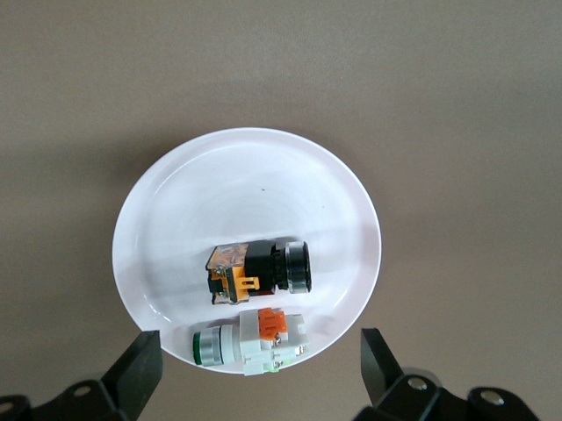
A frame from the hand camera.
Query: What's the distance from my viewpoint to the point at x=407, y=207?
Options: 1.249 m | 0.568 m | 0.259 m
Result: 0.259 m
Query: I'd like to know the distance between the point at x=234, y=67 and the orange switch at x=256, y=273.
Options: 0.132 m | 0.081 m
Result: 0.132 m
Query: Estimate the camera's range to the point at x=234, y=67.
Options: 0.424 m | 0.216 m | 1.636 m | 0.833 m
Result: 0.216 m
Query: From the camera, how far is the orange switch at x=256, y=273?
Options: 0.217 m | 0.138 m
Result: 0.217 m
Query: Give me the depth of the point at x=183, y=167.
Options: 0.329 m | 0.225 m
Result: 0.225 m
